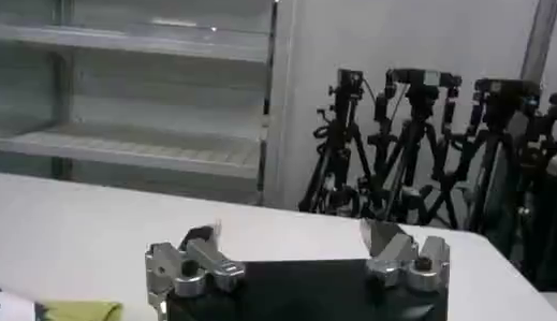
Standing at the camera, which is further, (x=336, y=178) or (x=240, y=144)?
(x=240, y=144)

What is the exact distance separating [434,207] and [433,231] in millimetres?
772

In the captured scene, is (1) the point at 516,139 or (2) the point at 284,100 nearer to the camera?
(1) the point at 516,139

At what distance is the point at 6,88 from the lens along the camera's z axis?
4.098 feet

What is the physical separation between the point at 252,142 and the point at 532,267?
1.099 meters

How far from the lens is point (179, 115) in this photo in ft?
4.919

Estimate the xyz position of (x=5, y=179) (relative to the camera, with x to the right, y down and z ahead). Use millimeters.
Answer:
(-533, 37, 701)

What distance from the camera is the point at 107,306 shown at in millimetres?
376

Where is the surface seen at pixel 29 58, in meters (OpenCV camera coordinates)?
(-0.934, -0.382, 1.336)

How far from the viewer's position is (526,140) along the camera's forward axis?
43.09 inches

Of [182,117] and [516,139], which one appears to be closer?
[516,139]

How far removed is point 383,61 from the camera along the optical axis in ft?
5.052

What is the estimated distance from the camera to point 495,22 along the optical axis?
1473mm

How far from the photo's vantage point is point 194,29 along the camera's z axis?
1442 mm

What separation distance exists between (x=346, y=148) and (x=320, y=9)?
2.336 feet

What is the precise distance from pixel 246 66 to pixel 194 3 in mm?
324

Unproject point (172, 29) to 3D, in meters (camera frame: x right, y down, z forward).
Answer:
(-0.434, -0.534, 1.449)

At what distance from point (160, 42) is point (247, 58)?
27.2cm

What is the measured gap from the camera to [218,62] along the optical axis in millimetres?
1434

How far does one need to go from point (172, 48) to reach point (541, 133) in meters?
1.218

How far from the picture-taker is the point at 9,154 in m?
1.293
